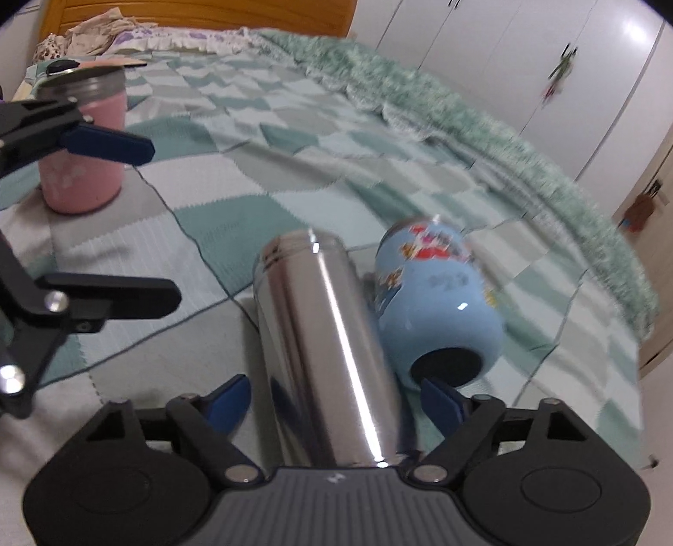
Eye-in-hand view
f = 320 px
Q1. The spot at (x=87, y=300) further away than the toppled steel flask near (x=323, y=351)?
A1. No

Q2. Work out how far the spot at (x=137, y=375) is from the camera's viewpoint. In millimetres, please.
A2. 137

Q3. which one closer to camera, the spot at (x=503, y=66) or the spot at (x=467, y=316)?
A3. spot at (x=467, y=316)

